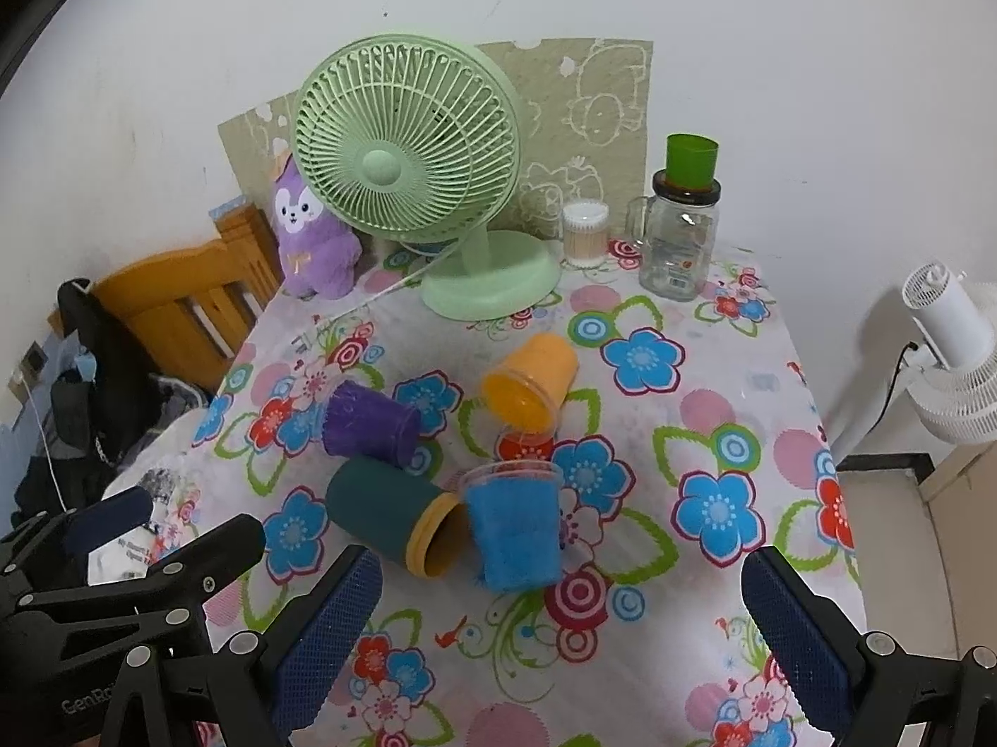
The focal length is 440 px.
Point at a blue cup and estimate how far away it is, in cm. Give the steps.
Pixel: (513, 527)
Edge pixels: (512, 461), (512, 592)
Apparent size = 592 - 461 = 131 px
Physical size: about 8.7 cm
Distance from the camera = focal length * physical size / apparent size = 440 * 8.7 / 131 = 29.2 cm
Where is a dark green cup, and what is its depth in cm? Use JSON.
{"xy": [395, 515], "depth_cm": 29.0}
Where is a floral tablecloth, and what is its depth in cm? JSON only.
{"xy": [706, 410], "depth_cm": 39.6}
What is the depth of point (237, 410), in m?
0.43
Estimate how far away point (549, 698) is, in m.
0.26
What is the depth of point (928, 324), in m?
0.44
